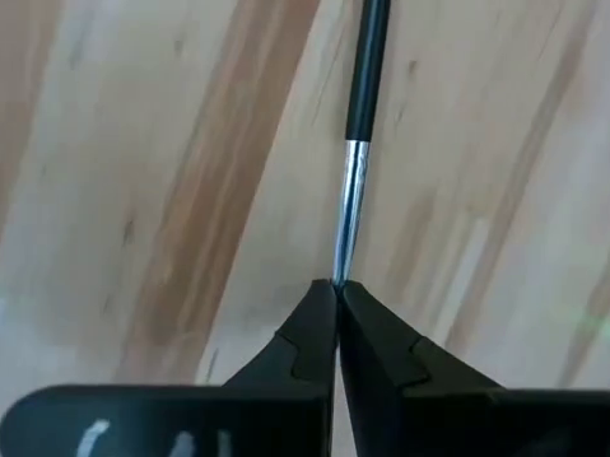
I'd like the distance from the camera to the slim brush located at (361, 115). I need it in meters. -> That's 0.097 meters.
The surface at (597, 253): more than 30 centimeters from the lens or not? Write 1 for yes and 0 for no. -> 0
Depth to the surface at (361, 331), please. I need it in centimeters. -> Approximately 7.8 centimeters.
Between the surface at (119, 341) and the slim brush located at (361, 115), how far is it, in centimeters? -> They're about 7.4 centimeters apart.
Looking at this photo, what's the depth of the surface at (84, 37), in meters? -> Approximately 0.071 meters.
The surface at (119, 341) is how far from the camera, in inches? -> 3.5 inches, roughly.
